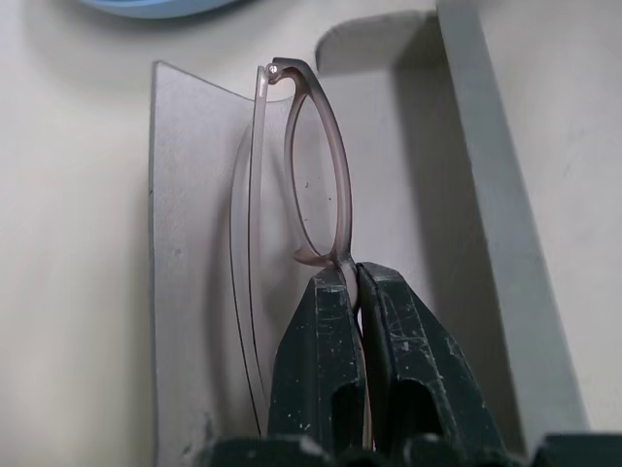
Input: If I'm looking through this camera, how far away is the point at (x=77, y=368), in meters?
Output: 0.153 meters
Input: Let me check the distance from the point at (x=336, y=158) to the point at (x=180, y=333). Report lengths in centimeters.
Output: 7.8 centimeters
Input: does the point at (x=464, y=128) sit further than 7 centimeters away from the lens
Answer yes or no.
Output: Yes
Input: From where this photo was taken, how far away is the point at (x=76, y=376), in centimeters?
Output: 15.2 centimeters
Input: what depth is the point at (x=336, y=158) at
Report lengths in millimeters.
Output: 137 millimeters
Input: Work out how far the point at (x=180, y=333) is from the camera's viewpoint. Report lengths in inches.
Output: 4.1 inches
